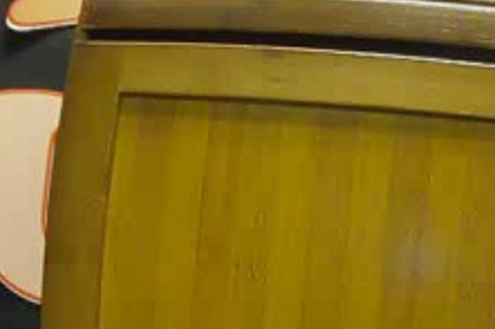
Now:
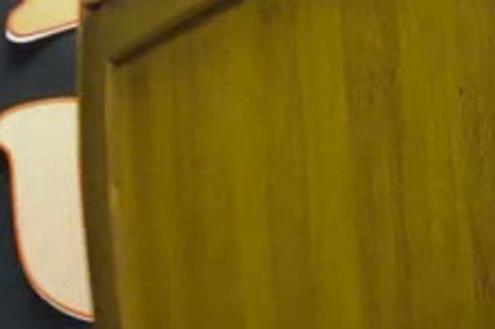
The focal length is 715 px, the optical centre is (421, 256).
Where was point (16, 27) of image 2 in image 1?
[17, 16]
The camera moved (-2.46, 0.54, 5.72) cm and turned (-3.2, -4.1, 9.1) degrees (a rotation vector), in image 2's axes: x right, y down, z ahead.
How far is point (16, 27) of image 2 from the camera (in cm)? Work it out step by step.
In image 1: (17, 16)
Lens distortion: too large to triangulate
Depth ≈ 78.3 cm
